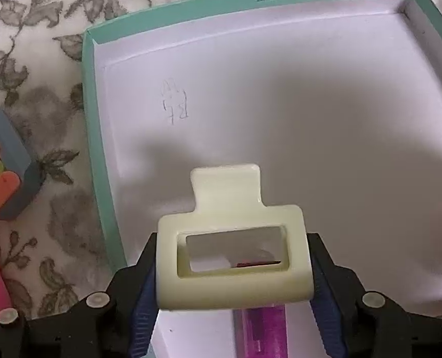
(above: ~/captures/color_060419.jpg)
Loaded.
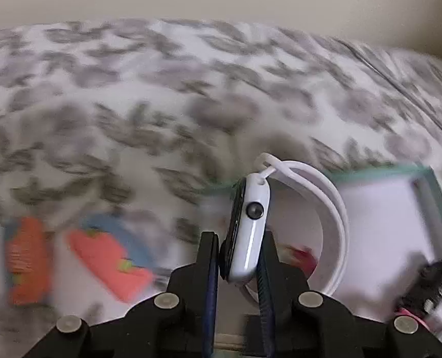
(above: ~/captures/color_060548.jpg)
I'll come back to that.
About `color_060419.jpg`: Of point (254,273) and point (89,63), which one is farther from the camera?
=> point (89,63)
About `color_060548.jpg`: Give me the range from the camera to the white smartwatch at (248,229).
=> about 9.8 centimetres
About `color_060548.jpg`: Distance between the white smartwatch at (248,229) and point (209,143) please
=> about 19.6 centimetres
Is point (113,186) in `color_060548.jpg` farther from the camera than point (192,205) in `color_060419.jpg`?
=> yes
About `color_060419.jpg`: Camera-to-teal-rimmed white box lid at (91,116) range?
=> about 13.6 centimetres
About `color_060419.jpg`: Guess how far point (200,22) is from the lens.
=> about 16.7 centimetres
